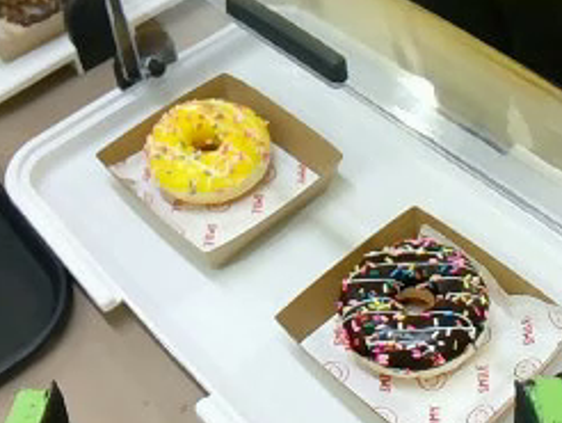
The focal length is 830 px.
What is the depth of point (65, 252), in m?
0.554
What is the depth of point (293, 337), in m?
0.500
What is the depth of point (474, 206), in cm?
58.8
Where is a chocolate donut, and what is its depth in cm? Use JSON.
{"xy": [416, 300], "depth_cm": 49.3}
